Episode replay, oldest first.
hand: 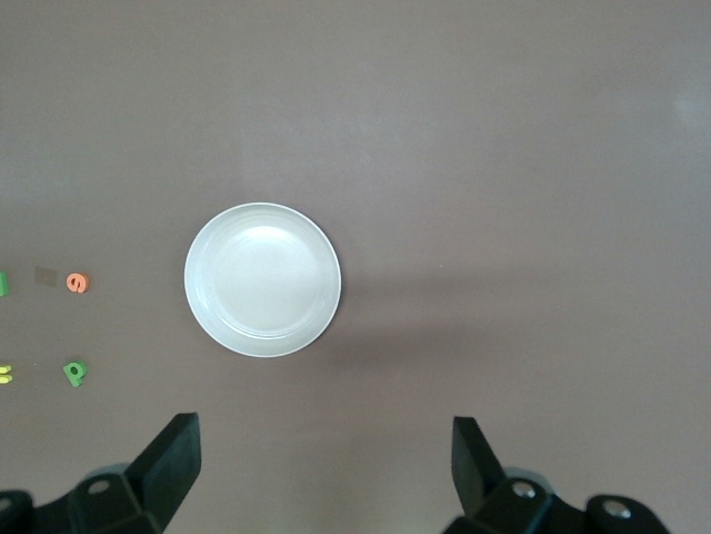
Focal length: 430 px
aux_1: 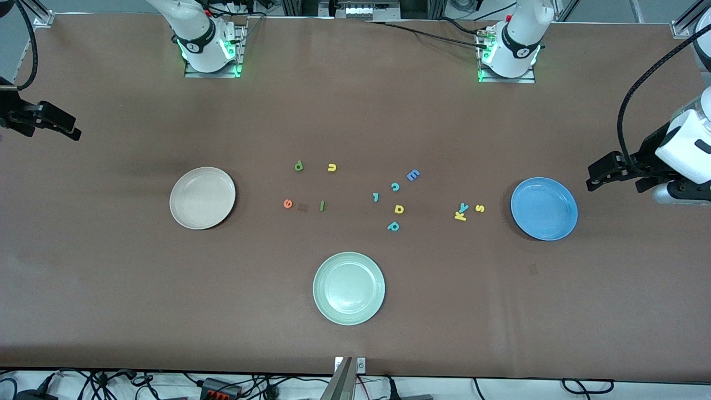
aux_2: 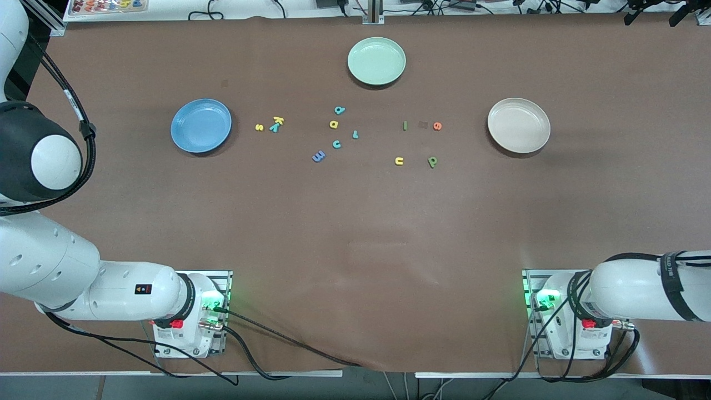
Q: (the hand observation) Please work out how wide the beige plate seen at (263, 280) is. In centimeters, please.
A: Around 19.9 cm, I'd say.
